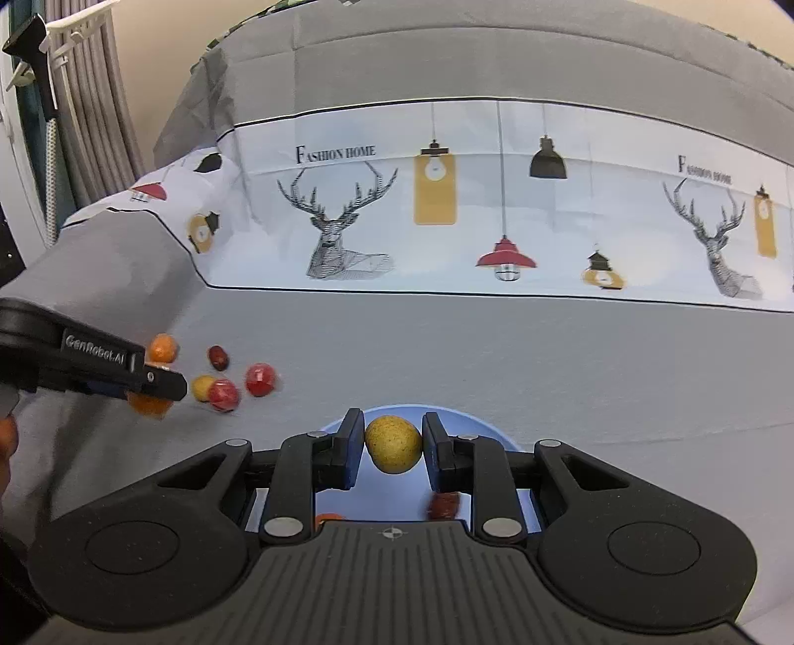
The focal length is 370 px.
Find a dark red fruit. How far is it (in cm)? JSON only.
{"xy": [444, 504], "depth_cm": 23.0}
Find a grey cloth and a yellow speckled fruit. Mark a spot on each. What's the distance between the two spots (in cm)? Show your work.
Grey cloth: at (546, 367), depth ≈ 34.0 cm
Yellow speckled fruit: at (393, 443), depth ≈ 12.7 cm
Offset in the image plane ≈ 14.9 cm
Depth offset = 34.0 - 12.7 = 21.3 cm
Total distance = sqrt(offset in the image plane^2 + depth offset^2) = sqrt(14.9^2 + 21.3^2) = 26.0 cm
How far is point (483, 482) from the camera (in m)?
0.07
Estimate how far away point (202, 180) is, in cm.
50.8
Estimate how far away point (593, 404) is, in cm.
29.9
